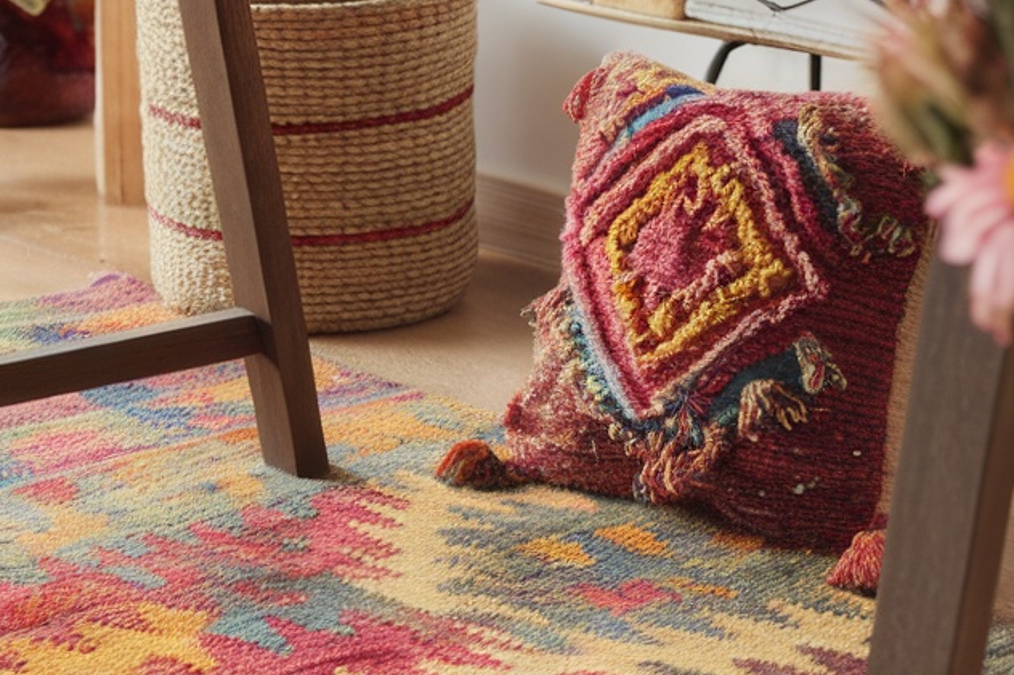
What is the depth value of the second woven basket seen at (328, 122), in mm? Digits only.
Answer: 3896
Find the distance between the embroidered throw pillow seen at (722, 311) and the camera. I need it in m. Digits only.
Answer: 3.204
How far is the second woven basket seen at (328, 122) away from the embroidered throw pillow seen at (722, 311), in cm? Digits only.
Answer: 85.2
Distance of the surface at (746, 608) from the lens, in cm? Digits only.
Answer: 309.1
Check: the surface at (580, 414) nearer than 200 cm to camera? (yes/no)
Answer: no
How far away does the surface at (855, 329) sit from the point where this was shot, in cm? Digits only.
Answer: 319.0
